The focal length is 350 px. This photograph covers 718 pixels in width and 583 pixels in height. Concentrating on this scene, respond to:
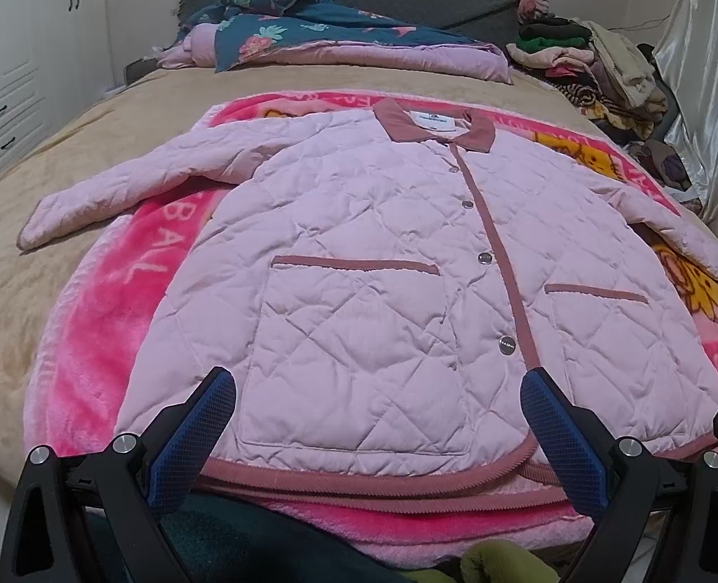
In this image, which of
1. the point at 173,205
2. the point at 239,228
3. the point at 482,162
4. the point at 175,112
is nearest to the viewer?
the point at 239,228

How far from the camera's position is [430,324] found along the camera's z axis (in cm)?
25.7

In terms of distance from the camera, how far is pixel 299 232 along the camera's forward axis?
0.324 metres

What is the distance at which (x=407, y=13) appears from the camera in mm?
1509

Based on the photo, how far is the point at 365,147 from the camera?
1.579 ft

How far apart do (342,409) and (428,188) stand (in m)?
0.298

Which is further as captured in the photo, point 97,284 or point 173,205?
point 173,205

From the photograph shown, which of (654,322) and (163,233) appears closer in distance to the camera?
(654,322)

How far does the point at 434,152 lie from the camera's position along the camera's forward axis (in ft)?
1.617

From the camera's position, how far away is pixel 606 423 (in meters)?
0.199

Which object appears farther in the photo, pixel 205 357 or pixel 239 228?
pixel 239 228

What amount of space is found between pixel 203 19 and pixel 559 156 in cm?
170.8

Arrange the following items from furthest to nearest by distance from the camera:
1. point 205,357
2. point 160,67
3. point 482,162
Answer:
point 160,67 > point 482,162 > point 205,357

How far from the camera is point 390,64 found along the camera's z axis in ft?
3.684

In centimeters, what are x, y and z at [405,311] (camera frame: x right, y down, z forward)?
(3.5, 1.5, 26.2)

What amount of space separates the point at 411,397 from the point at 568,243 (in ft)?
0.892

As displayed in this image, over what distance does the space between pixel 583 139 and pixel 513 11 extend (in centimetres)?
151.3

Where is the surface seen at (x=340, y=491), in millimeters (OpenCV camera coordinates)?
(-12, 117, 180)

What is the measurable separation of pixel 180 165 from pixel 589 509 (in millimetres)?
498

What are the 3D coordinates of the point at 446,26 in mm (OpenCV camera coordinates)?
(492, -1538, 1544)

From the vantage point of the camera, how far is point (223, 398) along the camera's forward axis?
102mm

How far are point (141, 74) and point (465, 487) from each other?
243.3cm

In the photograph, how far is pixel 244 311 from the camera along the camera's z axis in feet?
0.837
